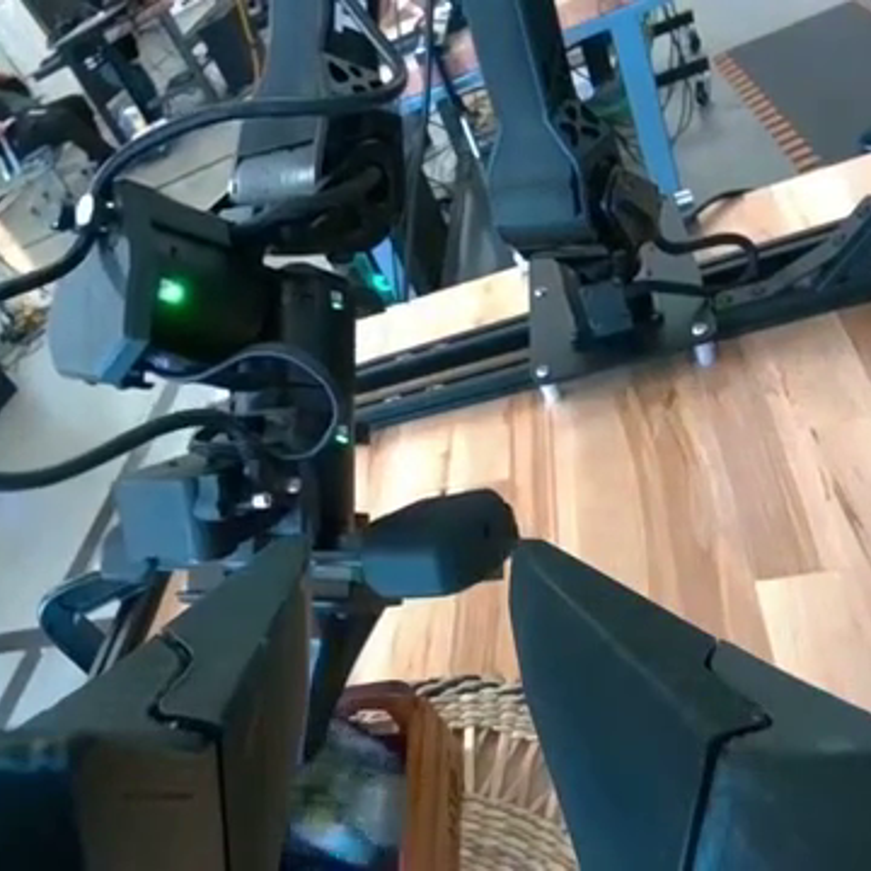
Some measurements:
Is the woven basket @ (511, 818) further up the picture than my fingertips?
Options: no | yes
no
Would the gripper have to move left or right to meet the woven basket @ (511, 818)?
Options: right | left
right
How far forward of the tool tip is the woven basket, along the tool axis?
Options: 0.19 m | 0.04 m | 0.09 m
0.19 m
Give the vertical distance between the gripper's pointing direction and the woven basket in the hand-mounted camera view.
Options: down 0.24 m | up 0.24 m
down 0.24 m
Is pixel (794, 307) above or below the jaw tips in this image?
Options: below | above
above
